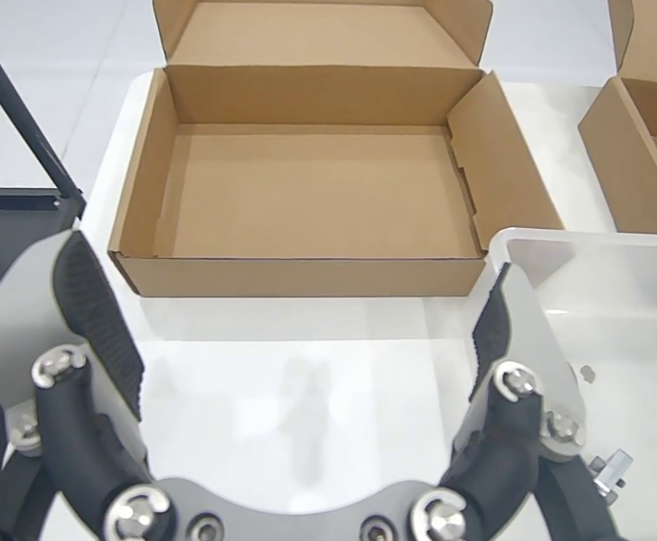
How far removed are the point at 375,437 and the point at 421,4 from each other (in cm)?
51.9

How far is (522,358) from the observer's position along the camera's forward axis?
0.095 metres

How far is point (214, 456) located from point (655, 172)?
41.1cm

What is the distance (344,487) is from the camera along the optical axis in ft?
0.901

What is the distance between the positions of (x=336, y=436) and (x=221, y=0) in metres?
0.512

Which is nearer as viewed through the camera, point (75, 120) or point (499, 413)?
point (499, 413)

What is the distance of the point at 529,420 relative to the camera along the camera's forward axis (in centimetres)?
8.2

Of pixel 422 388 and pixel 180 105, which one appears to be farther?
pixel 180 105

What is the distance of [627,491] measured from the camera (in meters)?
0.303

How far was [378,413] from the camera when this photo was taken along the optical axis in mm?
299

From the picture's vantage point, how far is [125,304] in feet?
0.999

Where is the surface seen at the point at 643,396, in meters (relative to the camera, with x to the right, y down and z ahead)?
(0.237, 0.095, 0.337)

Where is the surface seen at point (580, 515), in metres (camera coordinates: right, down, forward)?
(0.045, 0.044, 0.080)

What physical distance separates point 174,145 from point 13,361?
14.13 inches

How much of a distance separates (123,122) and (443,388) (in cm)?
38.5

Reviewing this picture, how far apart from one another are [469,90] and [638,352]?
0.272 meters

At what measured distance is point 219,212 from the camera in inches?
14.37

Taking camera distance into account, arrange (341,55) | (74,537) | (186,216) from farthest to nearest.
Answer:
(341,55) → (186,216) → (74,537)

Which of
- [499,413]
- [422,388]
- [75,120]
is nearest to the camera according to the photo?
[499,413]

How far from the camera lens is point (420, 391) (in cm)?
30.9

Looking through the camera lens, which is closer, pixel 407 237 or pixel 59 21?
pixel 407 237

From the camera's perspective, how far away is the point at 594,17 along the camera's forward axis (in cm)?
166.0

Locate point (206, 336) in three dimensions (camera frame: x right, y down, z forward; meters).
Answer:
(-0.090, 0.050, 0.305)
